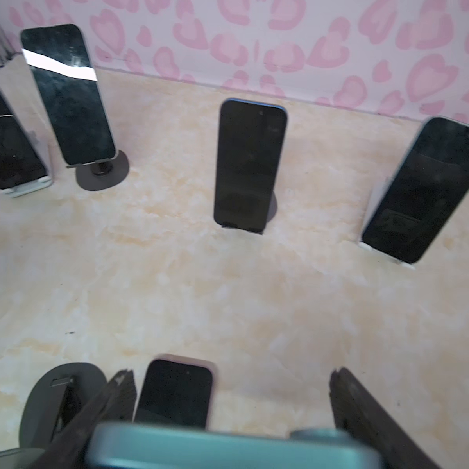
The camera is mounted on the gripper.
Input: Which side of the image would the phone screen move toward on its way to the grey-teal phone, the left or the right?
Output: right
Input: Is the phone screen narrow enough for a parallel gripper with a 120 mm stroke? Reply YES or NO.
Output: YES
Input: Taking the grey-teal phone as the starting point, is the phone screen up or down in the frame?
Output: up
Input: camera-relative depth of the phone screen versus the grey-teal phone: closer or farther?
Output: farther
